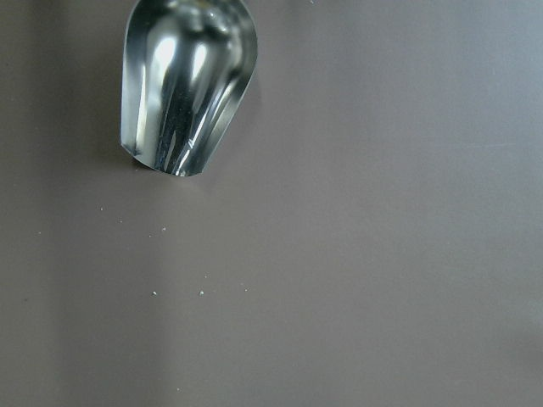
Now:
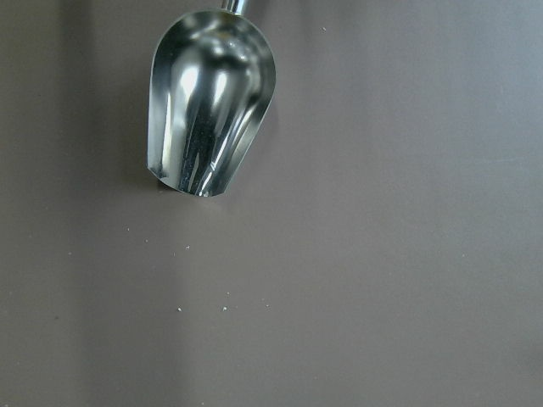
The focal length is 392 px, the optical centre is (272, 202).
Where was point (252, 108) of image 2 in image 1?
[232, 84]
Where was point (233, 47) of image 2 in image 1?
[214, 18]
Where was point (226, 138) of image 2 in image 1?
[204, 115]
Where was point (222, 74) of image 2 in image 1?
[201, 46]
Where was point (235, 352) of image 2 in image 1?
[212, 337]
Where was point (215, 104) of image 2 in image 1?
[193, 79]
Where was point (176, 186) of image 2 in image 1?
[151, 165]
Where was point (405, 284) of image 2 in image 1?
[387, 270]
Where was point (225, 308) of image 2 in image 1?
[202, 292]
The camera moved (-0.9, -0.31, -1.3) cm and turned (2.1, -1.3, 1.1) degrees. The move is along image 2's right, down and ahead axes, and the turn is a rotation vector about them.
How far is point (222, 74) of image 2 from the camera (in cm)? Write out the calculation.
In image 1: (201, 46)
Lens distortion: small
Without the rotation = (201, 46) rotated by (-2.1, 1.3, -1.1) degrees = (208, 64)
Shift in x = 208 - 222 = -14 px
Pixels from centre = 208 - 272 = -64 px
Depth = (focal length * move right - pixels from centre * move ahead) / shift = (392 * (-0.9) - (-64) * (-1.3)) / (-14) = (-352.8 - 83.2) / (-14) = -436 / (-14) = 31.1 cm
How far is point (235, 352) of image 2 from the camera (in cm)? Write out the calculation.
In image 1: (212, 337)
Lens distortion: small
Without the rotation = (212, 337) rotated by (-2.1, 1.3, -1.1) degrees = (223, 354)
Shift in x = 223 - 235 = -12 px
Pixels from centre = 223 - 272 = -49 px
Depth = (focal length * move right - pixels from centre * move ahead) / shift = (392 * (-0.9) - (-49) * (-1.3)) / (-12) = (-352.8 - 63.7) / (-12) = -416.5 / (-12) = 34.7 cm
